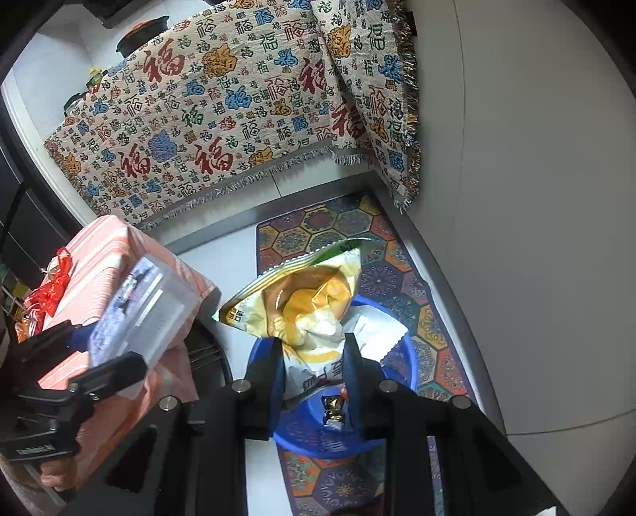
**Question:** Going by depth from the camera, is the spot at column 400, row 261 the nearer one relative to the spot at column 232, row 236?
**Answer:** yes

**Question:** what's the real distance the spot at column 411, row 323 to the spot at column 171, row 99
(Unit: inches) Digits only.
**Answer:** 34.9

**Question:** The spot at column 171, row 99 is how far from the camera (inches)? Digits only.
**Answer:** 18.0

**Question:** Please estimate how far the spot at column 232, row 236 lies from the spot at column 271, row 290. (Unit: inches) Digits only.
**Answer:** 35.7

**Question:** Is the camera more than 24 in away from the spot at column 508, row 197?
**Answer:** no

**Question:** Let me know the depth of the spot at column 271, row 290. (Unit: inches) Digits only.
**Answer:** 4.0

